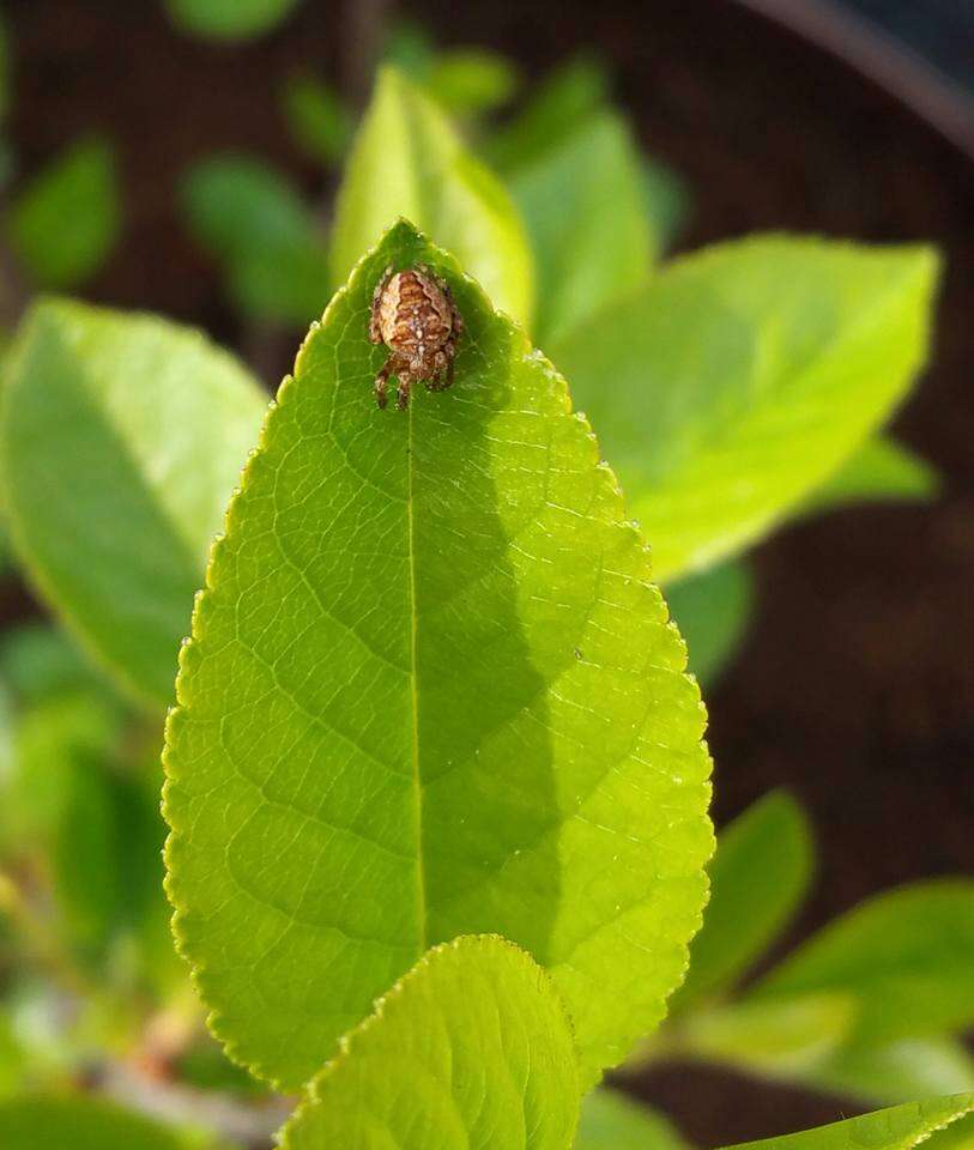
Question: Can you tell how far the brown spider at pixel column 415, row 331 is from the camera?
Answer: The brown spider at pixel column 415, row 331 has a depth from the camera of 11.3cm.

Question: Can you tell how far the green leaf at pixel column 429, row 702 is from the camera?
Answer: The green leaf at pixel column 429, row 702 has a depth from the camera of 12.0cm.

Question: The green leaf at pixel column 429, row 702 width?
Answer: For the green leaf at pixel column 429, row 702, the width is 3.0cm.

